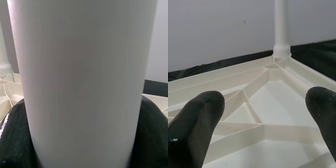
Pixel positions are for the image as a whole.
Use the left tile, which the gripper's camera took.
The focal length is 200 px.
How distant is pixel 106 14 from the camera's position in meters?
0.050

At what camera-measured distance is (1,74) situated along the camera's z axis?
0.531m

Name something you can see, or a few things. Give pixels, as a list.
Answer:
- white tube (80,63)

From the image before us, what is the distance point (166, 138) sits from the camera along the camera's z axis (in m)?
0.060

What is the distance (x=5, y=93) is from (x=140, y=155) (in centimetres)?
47.8

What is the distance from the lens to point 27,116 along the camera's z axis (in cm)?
6.2

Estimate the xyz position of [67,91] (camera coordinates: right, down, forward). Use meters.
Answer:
(-0.004, 0.002, 0.051)

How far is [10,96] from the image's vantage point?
0.487 m

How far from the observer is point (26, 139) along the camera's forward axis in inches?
2.29

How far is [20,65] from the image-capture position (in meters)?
0.057

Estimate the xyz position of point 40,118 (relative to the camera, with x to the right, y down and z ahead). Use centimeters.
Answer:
(-1.2, 1.0, 5.5)

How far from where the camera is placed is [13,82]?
19.85 inches
